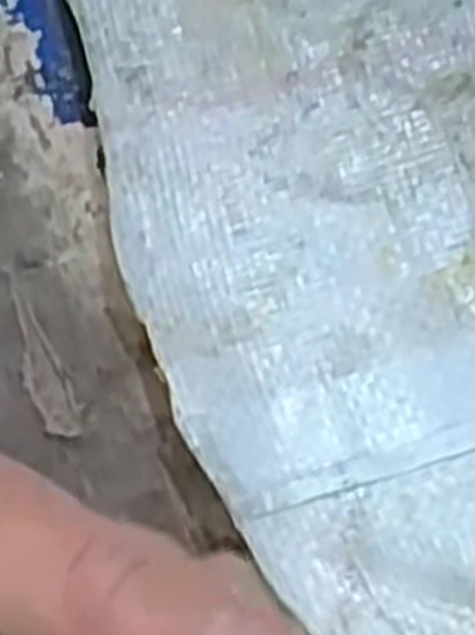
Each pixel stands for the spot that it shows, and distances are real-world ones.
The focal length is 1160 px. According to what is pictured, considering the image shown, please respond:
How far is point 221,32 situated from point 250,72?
0.015m

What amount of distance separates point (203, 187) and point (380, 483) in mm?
91

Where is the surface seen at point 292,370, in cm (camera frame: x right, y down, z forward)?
(1.4, 1.4, 29.9)

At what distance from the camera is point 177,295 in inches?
11.71

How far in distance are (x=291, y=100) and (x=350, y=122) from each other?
0.058 ft

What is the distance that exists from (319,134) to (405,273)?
46 mm

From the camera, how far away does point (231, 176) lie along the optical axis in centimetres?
31.5

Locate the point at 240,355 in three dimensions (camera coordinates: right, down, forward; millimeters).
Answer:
(1, 10, 297)

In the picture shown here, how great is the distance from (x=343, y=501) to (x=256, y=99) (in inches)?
4.47

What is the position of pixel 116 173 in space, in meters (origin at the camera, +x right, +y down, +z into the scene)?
(-0.032, -0.038, 0.306)

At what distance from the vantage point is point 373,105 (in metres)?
0.324

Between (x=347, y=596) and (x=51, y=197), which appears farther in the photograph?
(x=51, y=197)

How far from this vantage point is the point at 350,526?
283mm

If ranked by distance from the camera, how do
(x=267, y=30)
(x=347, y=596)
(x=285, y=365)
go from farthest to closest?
(x=267, y=30) > (x=285, y=365) > (x=347, y=596)

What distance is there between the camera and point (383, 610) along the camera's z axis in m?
0.271

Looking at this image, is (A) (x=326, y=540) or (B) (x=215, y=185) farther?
(B) (x=215, y=185)

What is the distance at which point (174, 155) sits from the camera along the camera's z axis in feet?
1.037

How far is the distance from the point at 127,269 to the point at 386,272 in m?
0.068

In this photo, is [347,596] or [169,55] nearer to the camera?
[347,596]

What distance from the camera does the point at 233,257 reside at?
0.308 metres

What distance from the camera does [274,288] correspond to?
1.004 feet

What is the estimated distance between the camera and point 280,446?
28.9cm

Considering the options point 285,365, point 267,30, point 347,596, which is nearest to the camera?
point 347,596
